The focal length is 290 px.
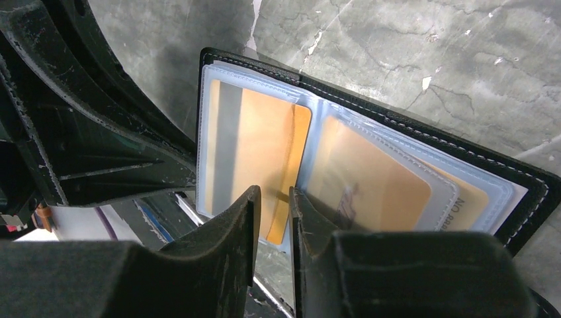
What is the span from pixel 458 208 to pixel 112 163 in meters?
0.162

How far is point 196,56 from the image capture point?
17.5 centimetres

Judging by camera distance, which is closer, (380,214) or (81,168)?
(380,214)

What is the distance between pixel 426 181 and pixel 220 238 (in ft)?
0.248

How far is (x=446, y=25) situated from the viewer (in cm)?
9.2

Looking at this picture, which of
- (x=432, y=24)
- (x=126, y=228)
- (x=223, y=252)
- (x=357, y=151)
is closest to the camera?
(x=223, y=252)

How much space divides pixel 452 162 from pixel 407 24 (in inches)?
1.99

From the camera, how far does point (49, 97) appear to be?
4.75 inches

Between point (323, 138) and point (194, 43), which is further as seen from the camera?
point (194, 43)

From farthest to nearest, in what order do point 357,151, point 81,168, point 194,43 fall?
point 194,43
point 81,168
point 357,151

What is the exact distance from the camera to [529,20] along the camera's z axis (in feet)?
0.263

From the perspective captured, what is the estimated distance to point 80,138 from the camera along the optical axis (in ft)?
0.461

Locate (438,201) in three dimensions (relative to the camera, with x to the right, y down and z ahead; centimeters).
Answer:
(5.6, 1.6, 10.5)

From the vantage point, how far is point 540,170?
0.088m

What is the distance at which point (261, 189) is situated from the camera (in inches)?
6.21

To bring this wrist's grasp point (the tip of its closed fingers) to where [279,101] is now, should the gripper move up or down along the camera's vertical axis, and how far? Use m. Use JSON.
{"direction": "up", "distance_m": 0.044}

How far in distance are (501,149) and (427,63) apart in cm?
3.7

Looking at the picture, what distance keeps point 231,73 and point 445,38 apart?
92mm

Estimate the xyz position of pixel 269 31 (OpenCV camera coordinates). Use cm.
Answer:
(-0.8, -6.0, 13.6)

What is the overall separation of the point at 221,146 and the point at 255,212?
0.042 m

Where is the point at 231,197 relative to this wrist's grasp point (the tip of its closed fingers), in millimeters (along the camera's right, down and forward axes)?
(-26, 5, 21)

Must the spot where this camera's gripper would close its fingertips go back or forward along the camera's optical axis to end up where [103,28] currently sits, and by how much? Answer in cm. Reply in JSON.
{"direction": "forward", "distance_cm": 8.8}

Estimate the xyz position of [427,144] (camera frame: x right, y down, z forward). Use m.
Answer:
(0.051, -0.005, 0.103)

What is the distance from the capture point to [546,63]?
0.081 meters

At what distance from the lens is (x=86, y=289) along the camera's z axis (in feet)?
0.100

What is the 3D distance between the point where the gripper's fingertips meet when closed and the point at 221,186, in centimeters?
3.8

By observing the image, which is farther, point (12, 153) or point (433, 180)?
point (12, 153)
